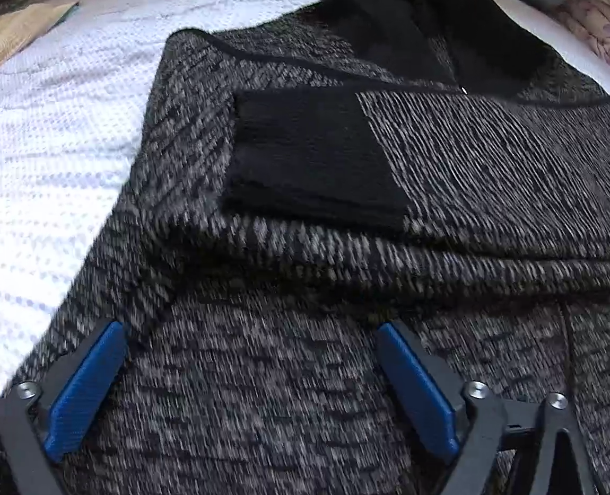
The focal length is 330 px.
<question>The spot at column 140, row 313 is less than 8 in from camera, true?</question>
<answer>yep</answer>
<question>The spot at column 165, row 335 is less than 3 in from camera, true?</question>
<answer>nope</answer>
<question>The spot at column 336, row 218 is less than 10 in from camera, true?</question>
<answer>yep</answer>
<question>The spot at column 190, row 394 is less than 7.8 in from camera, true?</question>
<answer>yep</answer>
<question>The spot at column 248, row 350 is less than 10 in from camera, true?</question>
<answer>yep</answer>
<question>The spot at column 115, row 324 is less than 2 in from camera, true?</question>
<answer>nope</answer>
